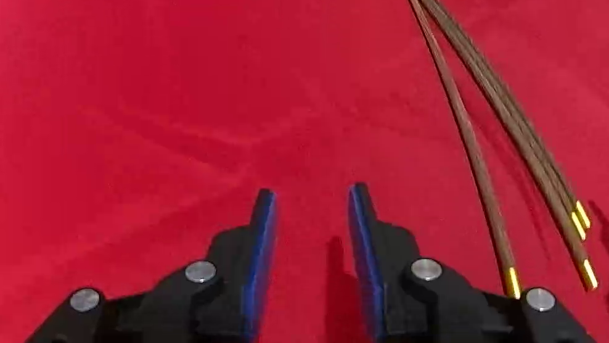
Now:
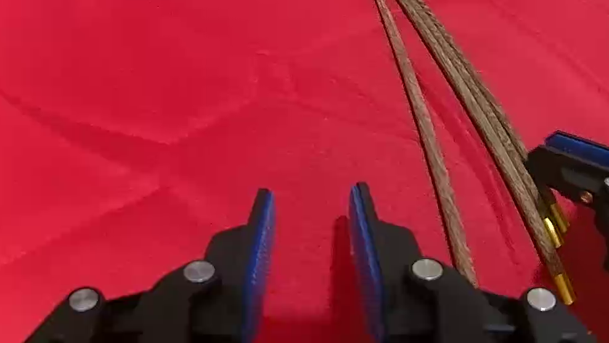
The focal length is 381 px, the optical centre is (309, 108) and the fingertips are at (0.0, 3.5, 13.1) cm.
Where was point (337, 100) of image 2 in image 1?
[398, 118]
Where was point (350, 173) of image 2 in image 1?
[410, 181]
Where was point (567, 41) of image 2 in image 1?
[590, 66]
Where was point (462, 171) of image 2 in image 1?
[502, 178]
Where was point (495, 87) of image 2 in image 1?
[527, 104]
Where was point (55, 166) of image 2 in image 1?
[130, 167]
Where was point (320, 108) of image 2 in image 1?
[383, 125]
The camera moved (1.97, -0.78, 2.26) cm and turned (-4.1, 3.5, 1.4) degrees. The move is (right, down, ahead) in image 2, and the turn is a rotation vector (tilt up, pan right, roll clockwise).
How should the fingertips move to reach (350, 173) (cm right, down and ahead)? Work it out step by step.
In image 1: (410, 181)
Lens distortion: too large to triangulate
Depth by eye: about 16.0 cm
Right of the camera = (x - centre x) * depth / focal length = (350 - 309) * 16.0 / 381 = 1.7 cm
Down from the camera = (y - centre y) * depth / focal length = (173 - 108) * 16.0 / 381 = 2.7 cm
Offset = (right, down, depth) - fingertips = (1.7, 2.7, 16.0) - (0.0, 3.5, 13.1) = (1.7, -0.8, 2.9) cm
If I closed now, would that point be between the fingertips? no
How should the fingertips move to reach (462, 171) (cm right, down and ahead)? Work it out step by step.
In image 1: (502, 178)
Lens distortion: too large to triangulate
Depth by eye: about 16.5 cm
Right of the camera: about 7.1 cm
Down from the camera: about 2.9 cm
Offset = (right, down, depth) - fingertips = (7.1, 2.9, 16.5) - (0.0, 3.5, 13.1) = (7.1, -0.6, 3.4) cm
If I closed now, would that point be between the fingertips? no
